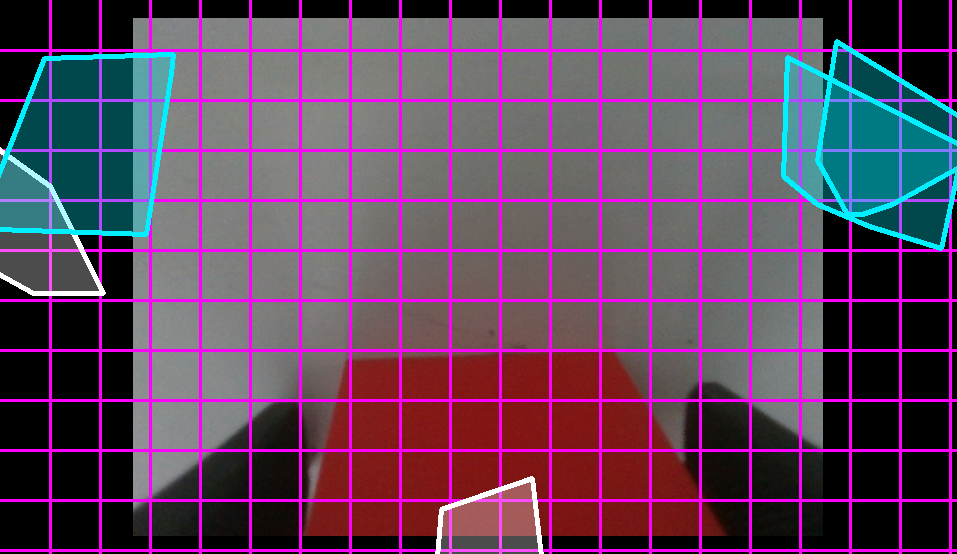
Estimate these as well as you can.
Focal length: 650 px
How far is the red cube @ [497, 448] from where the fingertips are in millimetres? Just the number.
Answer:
27
